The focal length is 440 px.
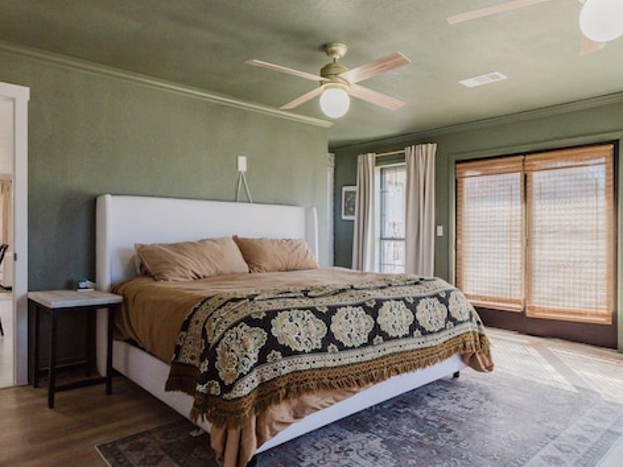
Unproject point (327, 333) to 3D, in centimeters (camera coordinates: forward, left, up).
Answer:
(230, -9, -52)

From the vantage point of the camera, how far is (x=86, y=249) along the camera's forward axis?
12.3 feet

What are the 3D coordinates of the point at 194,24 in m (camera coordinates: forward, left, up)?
(2.92, 0.74, 1.34)

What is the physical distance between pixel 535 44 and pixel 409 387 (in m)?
2.53

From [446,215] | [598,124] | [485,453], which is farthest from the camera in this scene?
[446,215]

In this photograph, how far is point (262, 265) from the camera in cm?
399

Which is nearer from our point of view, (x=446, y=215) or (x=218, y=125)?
(x=218, y=125)

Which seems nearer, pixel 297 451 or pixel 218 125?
pixel 297 451

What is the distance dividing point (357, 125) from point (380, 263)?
2.09 meters

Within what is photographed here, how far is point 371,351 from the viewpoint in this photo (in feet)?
8.10

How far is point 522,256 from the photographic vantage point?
468cm

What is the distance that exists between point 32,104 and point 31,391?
2.08 m

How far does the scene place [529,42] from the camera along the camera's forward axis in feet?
9.74

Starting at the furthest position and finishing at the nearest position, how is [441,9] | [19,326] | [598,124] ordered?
[598,124] → [19,326] → [441,9]

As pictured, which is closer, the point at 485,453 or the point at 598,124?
the point at 485,453

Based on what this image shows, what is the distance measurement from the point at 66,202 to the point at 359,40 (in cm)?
258

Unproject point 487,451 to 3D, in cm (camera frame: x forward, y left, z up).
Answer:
(217, -91, -112)

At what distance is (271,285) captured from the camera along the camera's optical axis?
298cm

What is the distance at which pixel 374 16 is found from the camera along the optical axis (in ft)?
8.73

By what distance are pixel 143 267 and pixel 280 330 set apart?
1985 mm

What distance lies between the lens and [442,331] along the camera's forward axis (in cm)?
290

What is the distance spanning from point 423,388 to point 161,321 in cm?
184

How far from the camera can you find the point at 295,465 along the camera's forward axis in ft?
6.96
